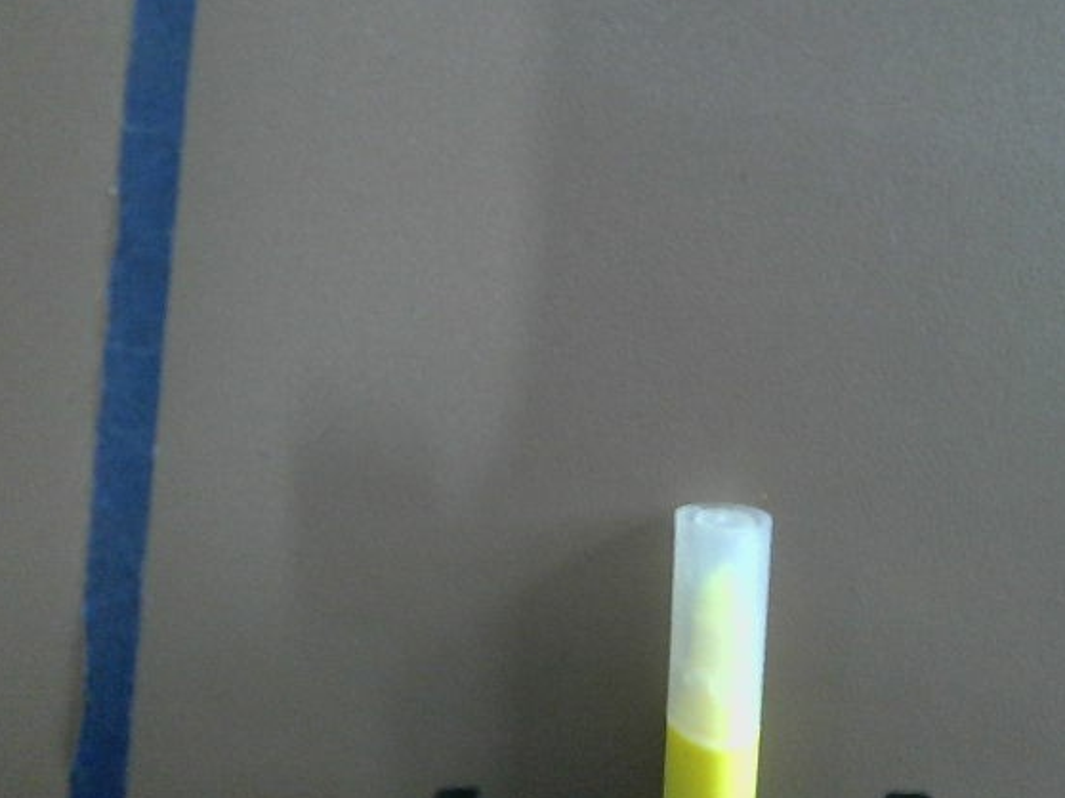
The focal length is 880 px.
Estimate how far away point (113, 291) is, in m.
0.147
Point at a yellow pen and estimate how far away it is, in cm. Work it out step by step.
Pixel: (720, 653)
Opposite edges: (670, 654), (764, 659)
Span in pixels = sqrt((764 - 670)^2 + (659 - 654)^2) = 94 px
True span: about 1.5 cm
Distance = focal length * true span / span in pixels = 880 * 1.5 / 94 = 14.0 cm
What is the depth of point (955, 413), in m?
0.150
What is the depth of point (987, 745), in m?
0.156
